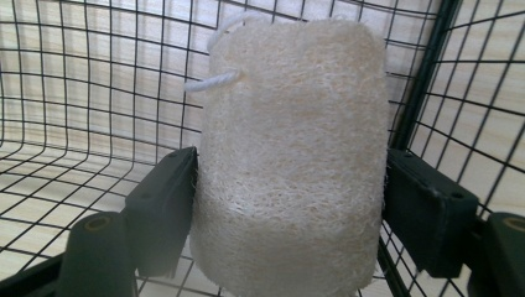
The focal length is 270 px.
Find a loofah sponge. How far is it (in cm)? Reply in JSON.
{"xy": [285, 235], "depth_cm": 6.2}
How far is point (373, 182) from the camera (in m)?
0.064
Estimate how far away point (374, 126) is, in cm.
6.2
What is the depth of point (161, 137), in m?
0.146
